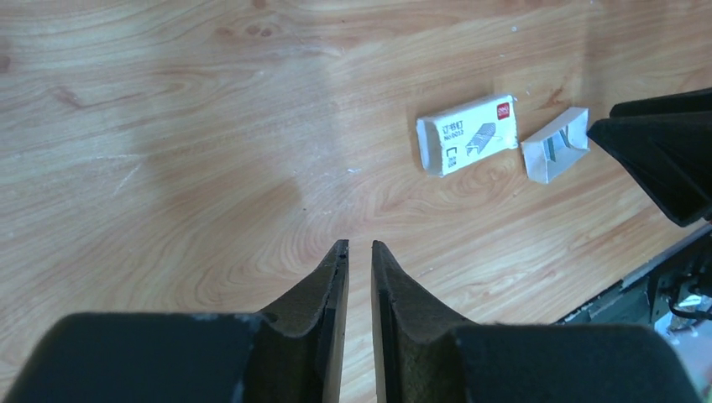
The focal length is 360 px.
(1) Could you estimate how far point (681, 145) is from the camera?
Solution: Roughly 0.198 m.
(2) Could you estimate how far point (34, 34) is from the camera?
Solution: Roughly 0.118 m.
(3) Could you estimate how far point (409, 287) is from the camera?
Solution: Roughly 0.096 m.
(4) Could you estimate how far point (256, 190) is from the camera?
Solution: Roughly 0.167 m.
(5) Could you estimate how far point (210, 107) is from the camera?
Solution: Roughly 0.149 m.
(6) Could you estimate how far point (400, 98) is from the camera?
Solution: Roughly 0.188 m.
